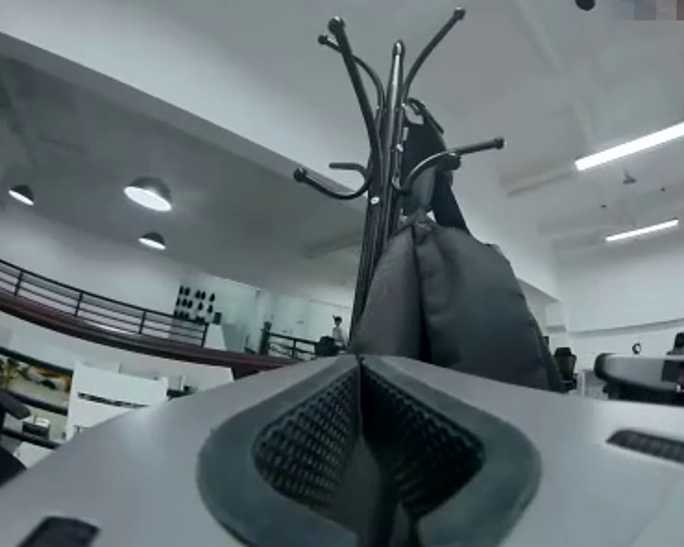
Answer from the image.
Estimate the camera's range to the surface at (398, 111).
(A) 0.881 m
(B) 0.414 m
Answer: B
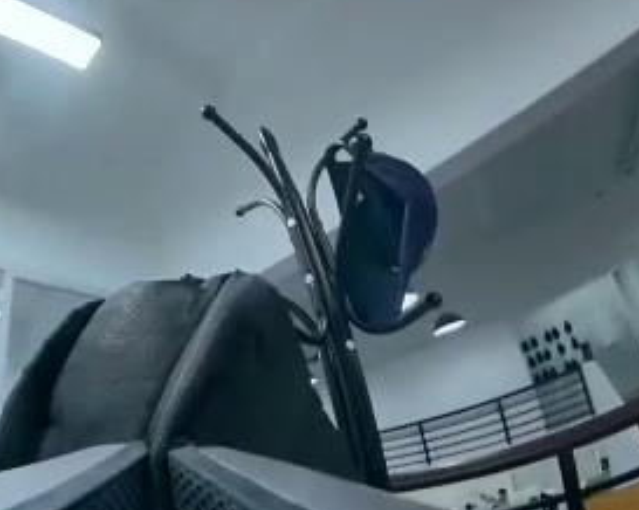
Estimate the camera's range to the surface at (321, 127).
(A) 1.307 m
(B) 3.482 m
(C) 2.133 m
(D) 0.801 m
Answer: C
